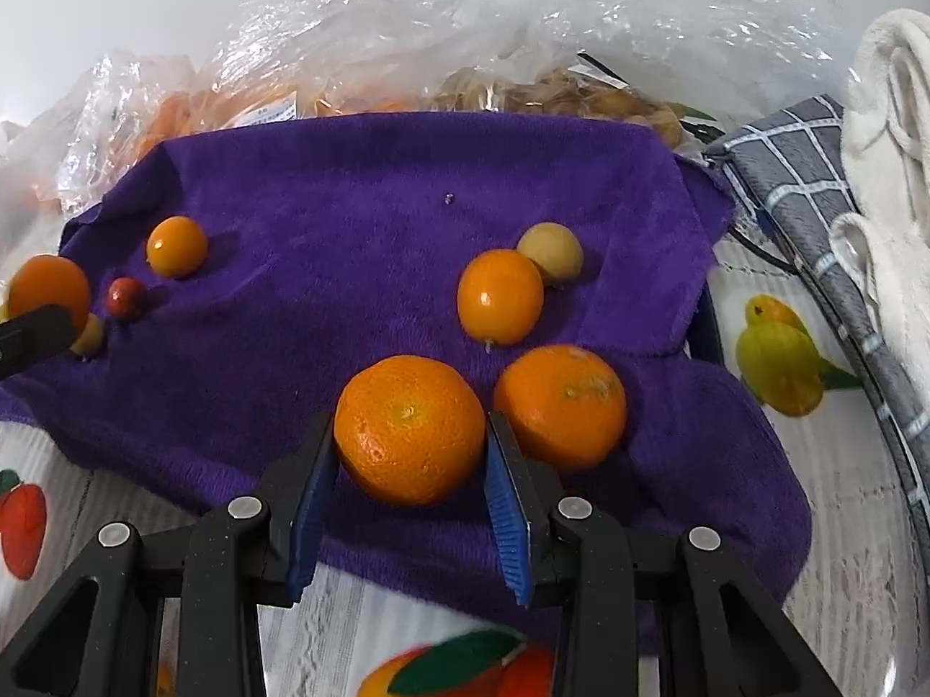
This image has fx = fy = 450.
In camera-relative terms, what left/right, up/down and forward/back movement carries the orange located at x=410, y=420 to the position of the purple towel located at x=346, y=228?
A. left: 0.032m, up: 0.067m, forward: 0.121m
B. right: 0.032m, up: 0.067m, forward: 0.121m
C. right: 0.032m, down: 0.067m, forward: 0.121m
D. left: 0.032m, down: 0.067m, forward: 0.121m
A
Is the orange located at x=410, y=420 too big across to fit between gripper fingers set to 0.06m?
A. No
B. Yes
A
